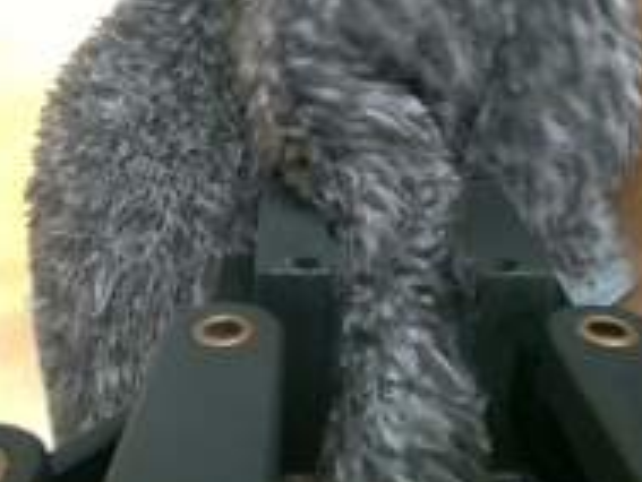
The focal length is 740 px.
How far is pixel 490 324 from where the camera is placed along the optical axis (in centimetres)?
8.6

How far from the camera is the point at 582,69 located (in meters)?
0.104

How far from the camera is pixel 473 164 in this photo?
4.26 inches

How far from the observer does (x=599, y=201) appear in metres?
0.110

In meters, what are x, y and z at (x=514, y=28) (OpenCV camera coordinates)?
(0.027, -0.030, 0.103)

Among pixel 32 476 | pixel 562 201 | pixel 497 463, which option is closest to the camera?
pixel 32 476

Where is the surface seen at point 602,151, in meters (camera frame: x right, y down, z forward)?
(0.041, -0.013, 0.107)

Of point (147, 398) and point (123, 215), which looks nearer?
point (147, 398)

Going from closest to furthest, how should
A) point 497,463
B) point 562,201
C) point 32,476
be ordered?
1. point 32,476
2. point 497,463
3. point 562,201

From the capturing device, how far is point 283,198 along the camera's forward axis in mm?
98

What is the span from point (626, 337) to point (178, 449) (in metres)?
0.047

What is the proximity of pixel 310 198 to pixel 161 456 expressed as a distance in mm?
45

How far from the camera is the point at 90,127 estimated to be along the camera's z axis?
13.0cm

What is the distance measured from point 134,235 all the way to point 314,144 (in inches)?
1.58

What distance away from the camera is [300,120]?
96 mm

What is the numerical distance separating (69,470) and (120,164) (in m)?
0.065

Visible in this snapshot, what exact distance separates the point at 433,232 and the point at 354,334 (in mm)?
16

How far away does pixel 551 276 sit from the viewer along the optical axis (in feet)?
0.277

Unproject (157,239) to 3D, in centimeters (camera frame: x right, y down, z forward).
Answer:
(-2.6, 0.0, 11.9)

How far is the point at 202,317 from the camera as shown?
0.079m

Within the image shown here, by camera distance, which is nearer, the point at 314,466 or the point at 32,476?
the point at 32,476

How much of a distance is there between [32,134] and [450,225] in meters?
0.187
